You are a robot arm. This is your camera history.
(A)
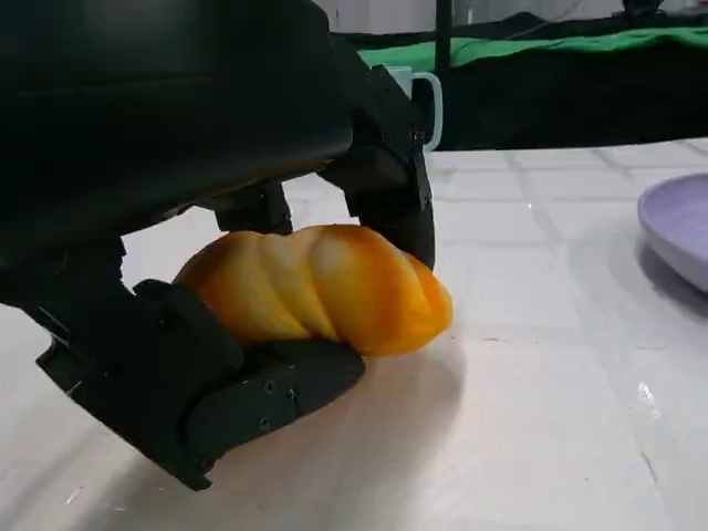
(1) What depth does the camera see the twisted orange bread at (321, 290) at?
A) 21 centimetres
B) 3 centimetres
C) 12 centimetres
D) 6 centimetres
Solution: C
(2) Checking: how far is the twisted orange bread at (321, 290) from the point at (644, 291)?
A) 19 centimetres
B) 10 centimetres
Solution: A
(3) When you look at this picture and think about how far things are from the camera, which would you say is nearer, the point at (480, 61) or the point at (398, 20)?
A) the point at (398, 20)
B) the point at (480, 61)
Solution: B
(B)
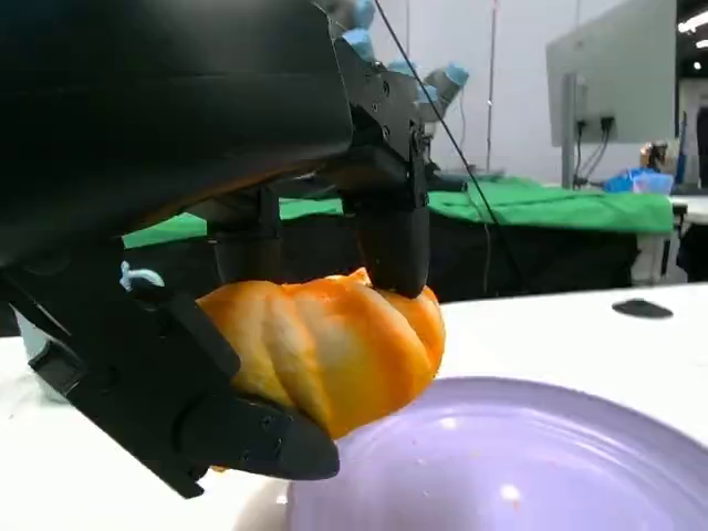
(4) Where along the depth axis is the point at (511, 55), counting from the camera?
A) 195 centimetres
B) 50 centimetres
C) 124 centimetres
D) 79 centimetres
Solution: A
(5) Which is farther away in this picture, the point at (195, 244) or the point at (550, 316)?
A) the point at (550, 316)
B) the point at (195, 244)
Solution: B
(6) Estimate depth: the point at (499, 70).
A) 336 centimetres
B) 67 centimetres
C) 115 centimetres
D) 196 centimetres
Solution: D
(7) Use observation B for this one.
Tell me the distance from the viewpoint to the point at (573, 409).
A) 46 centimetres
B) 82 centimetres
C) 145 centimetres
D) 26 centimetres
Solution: D
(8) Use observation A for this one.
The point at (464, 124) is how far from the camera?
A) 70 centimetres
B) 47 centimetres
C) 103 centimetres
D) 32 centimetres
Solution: A
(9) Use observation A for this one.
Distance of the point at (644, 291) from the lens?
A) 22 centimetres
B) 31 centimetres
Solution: A
